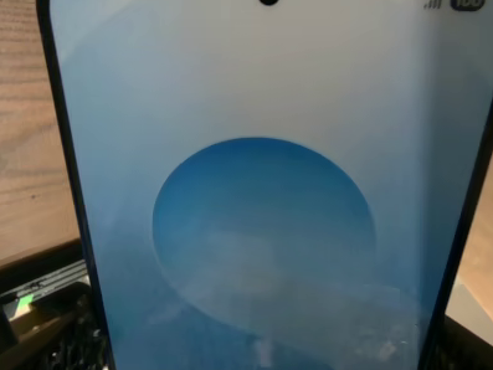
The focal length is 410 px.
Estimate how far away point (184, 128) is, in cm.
6.8
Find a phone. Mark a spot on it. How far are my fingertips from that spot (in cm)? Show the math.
Where the fingertips would meet: pixel (259, 333), depth ≈ 9.5 cm
Phone: pixel (281, 96), depth ≈ 6.5 cm
Ahead = object depth − fingertip depth = 6.5 − 9.5 = -3.0 cm
Right of the fingertips ≈ 0.4 cm
Down from the fingertips ≈ -4.9 cm
Straight-line distance = √(ahead² + right² + down²) = √((-3.0)² + 0.4² + (-4.9)²) = 5.8 cm
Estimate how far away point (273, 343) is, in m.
0.09
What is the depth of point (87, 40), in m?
0.06
